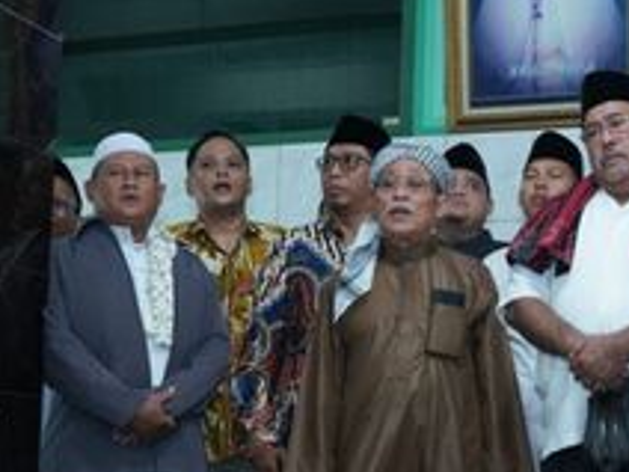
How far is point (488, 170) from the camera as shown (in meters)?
5.51

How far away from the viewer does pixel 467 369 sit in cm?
345

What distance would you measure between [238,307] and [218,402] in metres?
0.31

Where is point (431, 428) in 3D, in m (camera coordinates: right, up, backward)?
(0.27, -0.45, -3.34)

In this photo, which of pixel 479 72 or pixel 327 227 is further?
pixel 479 72

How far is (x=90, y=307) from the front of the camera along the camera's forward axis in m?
3.82

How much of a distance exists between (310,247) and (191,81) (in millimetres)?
2567

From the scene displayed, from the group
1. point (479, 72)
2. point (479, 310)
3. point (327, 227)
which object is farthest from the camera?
point (479, 72)

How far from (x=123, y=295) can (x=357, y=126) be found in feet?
3.88

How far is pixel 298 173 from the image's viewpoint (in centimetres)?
592

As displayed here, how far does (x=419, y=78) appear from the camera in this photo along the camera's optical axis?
5776 millimetres

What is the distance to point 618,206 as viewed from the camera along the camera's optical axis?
336cm

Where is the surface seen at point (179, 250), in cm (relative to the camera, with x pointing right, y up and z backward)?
(-35, -4, -396)

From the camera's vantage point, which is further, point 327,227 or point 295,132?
point 295,132

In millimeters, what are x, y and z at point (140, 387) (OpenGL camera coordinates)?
(-429, -386, -3741)

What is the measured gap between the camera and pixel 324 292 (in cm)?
354

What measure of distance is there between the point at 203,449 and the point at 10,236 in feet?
2.35

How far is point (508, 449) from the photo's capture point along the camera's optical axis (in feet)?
11.2

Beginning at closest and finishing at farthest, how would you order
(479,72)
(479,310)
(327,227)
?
(479,310) < (327,227) < (479,72)

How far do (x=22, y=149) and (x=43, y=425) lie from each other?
0.72 m

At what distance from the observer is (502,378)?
3453mm

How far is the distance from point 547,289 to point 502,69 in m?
2.29
